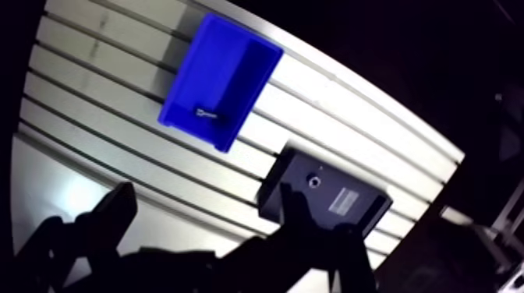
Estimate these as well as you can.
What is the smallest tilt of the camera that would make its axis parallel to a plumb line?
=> Approximately 23 degrees.
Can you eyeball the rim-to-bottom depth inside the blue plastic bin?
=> Approximately 69 millimeters.
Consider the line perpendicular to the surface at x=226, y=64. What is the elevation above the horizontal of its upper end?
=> Approximately 88 degrees.
